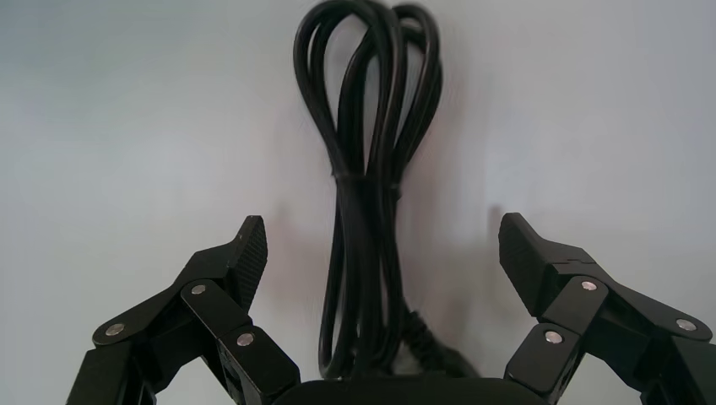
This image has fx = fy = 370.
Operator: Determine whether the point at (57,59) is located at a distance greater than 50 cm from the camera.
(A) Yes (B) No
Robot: (B)
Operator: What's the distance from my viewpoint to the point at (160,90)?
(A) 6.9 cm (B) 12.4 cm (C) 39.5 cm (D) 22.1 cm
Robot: (D)
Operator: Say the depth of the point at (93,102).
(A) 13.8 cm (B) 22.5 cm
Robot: (B)
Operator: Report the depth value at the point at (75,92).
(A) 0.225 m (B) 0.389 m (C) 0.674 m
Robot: (A)
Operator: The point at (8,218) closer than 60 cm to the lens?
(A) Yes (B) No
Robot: (A)
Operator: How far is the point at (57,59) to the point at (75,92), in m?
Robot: 0.023 m
